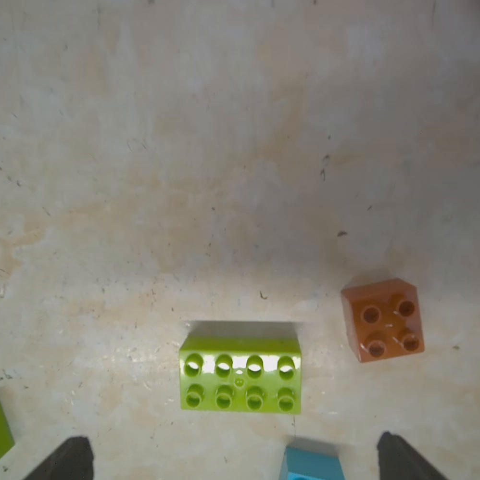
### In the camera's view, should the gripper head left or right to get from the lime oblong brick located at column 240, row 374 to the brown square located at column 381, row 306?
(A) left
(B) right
B

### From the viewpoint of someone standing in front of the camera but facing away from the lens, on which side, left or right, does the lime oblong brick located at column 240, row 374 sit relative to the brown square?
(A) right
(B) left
B

